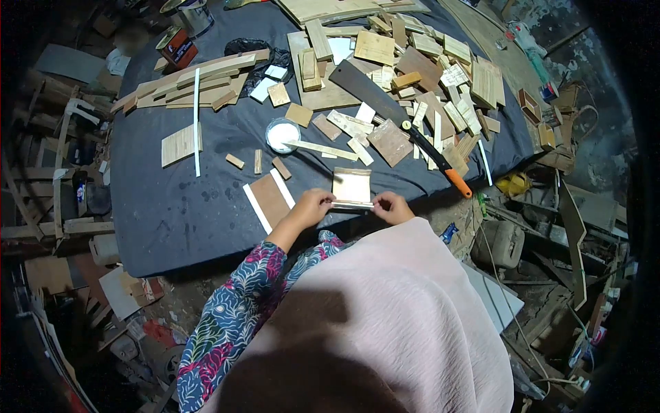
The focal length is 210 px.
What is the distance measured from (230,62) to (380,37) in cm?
49.1

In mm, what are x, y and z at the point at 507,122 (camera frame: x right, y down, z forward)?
(724, -335, 532)

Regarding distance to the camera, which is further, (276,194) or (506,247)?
(506,247)

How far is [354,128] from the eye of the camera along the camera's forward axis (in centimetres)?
55.2

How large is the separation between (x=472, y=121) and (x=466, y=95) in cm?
9.5

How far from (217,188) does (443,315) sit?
599mm

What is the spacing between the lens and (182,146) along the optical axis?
1.790 feet

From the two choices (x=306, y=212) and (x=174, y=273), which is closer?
(x=306, y=212)

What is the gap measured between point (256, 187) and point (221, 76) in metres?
0.398

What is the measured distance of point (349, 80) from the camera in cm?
53.3

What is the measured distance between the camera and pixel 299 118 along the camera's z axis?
21.53 inches

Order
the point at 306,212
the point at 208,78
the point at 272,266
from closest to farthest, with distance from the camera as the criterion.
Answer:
the point at 272,266
the point at 306,212
the point at 208,78

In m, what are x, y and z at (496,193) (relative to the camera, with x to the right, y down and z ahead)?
(1.446, -0.123, 1.309)

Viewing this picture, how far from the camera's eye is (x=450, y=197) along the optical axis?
1.274 metres

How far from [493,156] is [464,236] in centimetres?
91.6

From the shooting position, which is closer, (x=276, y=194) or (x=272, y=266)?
(x=272, y=266)

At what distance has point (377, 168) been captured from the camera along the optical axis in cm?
56.0

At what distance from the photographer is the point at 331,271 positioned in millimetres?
249

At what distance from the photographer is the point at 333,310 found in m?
0.211

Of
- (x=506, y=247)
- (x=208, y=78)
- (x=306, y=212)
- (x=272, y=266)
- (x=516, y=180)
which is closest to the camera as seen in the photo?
(x=272, y=266)

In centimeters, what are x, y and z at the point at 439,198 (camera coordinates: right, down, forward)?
(79.4, -6.9, 127.0)

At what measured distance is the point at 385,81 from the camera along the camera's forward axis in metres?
0.526

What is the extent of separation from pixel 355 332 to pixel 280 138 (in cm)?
47.3
